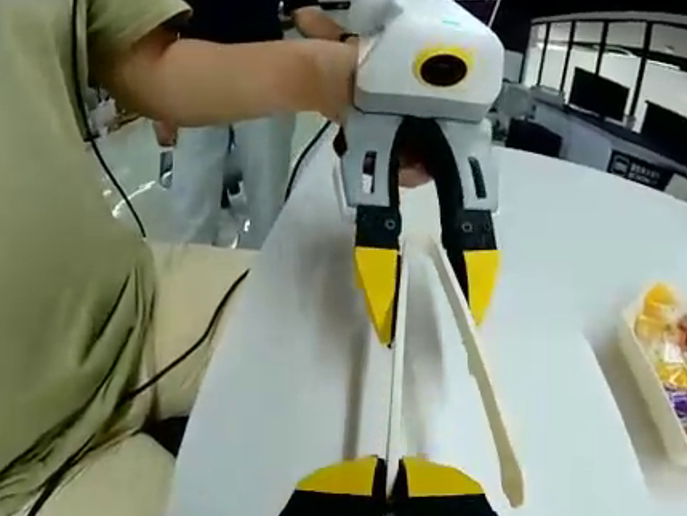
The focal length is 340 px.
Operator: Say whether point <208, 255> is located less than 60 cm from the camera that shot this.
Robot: Yes.
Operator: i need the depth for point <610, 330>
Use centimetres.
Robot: 20.3 cm.
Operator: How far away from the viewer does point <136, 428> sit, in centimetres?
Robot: 24.5 cm.
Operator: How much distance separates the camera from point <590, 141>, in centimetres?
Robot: 177.0 cm.
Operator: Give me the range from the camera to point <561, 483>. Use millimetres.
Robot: 116 mm.
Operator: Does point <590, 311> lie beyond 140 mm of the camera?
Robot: Yes.
